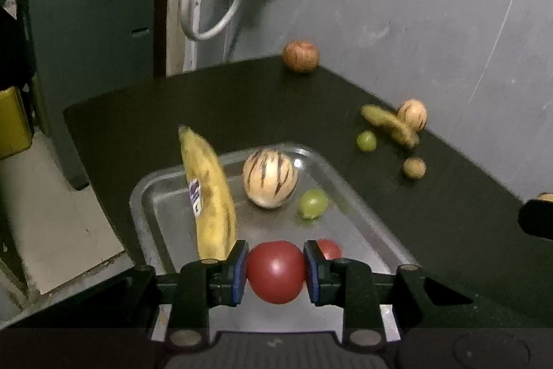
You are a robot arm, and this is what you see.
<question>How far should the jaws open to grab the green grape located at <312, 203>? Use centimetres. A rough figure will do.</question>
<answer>approximately 3 cm</answer>
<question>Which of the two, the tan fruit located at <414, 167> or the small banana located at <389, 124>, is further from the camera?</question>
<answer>the small banana</answer>
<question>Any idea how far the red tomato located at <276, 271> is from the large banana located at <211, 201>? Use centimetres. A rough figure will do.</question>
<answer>approximately 12 cm</answer>
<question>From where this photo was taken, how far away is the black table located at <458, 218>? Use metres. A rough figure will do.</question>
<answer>approximately 0.33 m</answer>
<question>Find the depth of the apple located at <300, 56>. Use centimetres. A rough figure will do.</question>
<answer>approximately 51 cm</answer>
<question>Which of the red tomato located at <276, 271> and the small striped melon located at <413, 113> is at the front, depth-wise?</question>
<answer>the red tomato</answer>
